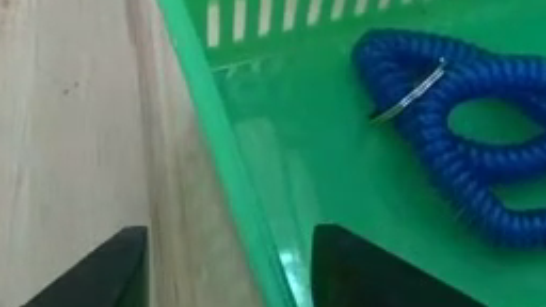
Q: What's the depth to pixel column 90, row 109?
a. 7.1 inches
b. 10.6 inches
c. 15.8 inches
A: a. 7.1 inches
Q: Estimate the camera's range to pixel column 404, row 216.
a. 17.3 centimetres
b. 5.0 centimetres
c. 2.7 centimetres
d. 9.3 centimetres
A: a. 17.3 centimetres
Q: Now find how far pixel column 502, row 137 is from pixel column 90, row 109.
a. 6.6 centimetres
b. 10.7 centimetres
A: b. 10.7 centimetres
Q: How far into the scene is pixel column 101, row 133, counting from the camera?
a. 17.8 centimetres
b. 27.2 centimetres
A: a. 17.8 centimetres
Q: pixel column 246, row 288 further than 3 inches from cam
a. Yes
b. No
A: a. Yes
